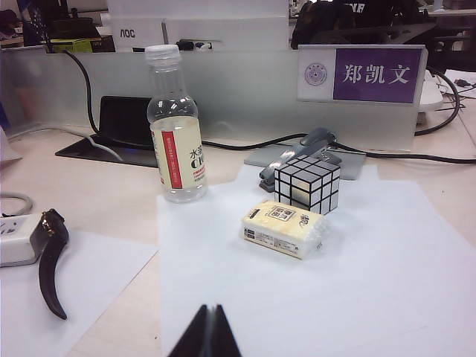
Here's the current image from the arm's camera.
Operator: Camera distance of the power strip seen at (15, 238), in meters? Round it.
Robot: Roughly 0.36 m.
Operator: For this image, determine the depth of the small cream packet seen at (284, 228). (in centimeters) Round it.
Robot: 36 cm from the camera.
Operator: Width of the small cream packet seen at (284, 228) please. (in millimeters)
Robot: Around 54 mm, I'd say.
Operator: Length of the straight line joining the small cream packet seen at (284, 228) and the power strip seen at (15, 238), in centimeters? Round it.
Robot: Close to 29 cm.
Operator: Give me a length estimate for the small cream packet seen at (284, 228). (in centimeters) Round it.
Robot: About 9 cm.
